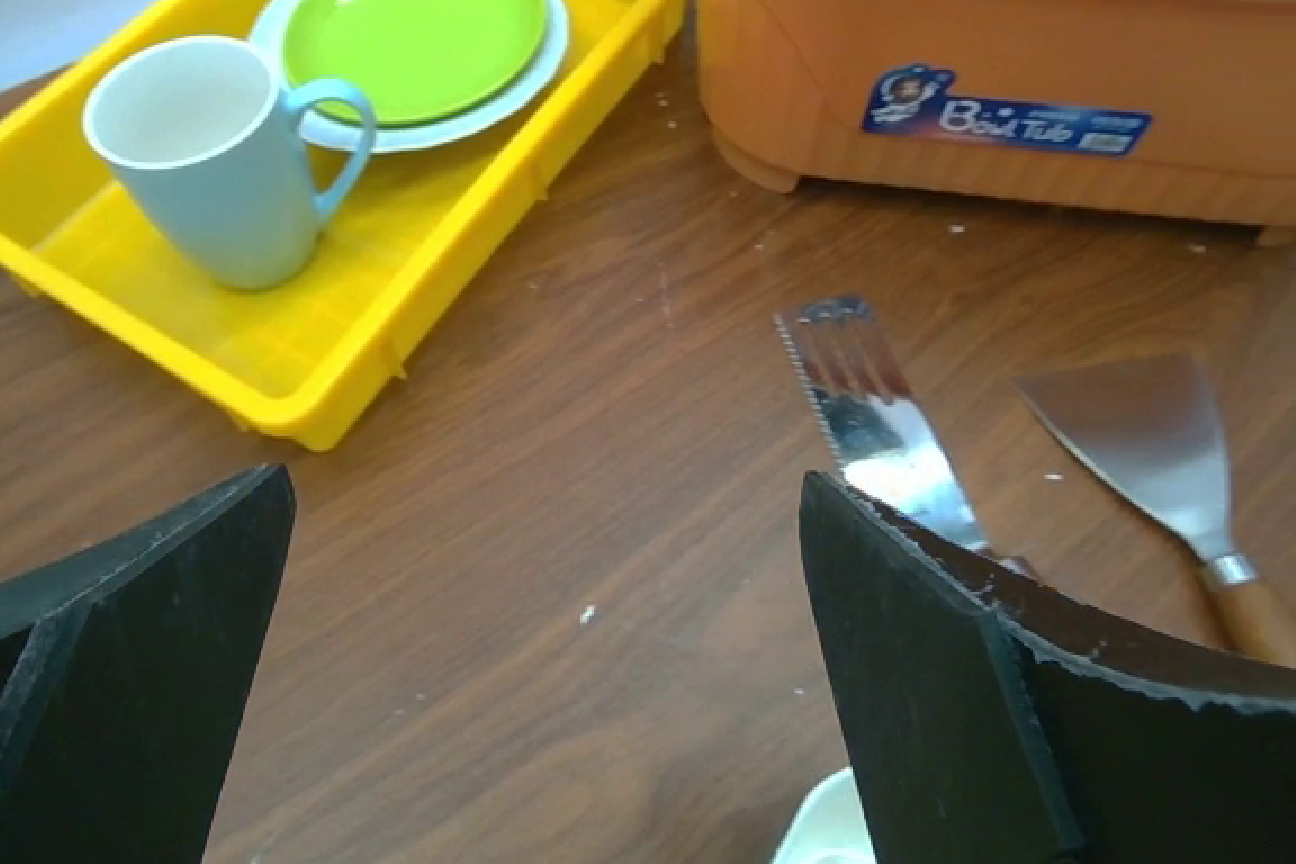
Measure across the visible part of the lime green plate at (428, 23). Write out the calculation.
Real size ≈ 14.5 cm
Edges: (286, 32), (543, 32)
Size in pixels = 543 - 286 = 257 px
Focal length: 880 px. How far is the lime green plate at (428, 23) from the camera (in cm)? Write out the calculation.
Depth = focal length × real size / size in pixels = 880 × 14.5 / 257 = 49.6 cm
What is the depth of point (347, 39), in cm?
49.2
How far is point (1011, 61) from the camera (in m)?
0.36
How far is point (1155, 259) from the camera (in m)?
0.44
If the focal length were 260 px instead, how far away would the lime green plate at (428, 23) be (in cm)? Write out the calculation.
Depth = focal length × real size / size in pixels = 260 × 14.5 / 257 = 14.7 cm
